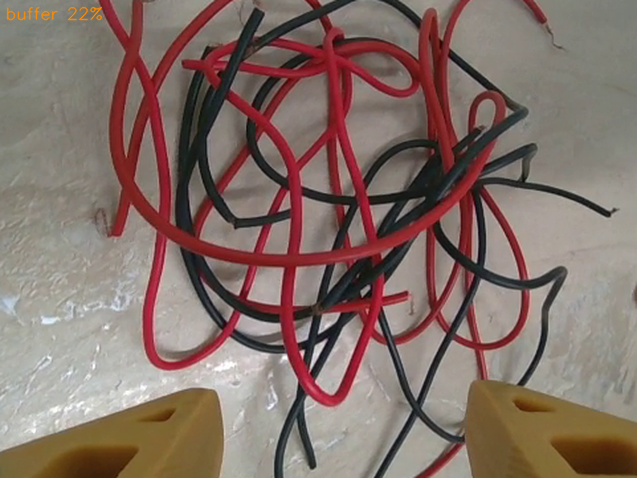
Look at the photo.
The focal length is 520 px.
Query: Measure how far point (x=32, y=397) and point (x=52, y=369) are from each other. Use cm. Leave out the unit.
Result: 1.0
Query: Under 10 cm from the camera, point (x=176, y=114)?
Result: No.
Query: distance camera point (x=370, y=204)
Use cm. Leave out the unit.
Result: 20.2
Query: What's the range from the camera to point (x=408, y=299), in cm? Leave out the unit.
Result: 22.9
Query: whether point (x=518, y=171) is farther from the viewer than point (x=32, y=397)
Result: Yes.
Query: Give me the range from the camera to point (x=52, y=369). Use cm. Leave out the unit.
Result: 16.4
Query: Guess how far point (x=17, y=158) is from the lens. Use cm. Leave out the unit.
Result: 15.1
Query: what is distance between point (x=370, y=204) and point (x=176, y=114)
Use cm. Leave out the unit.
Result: 7.9
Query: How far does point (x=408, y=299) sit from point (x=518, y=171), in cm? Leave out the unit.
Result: 8.8
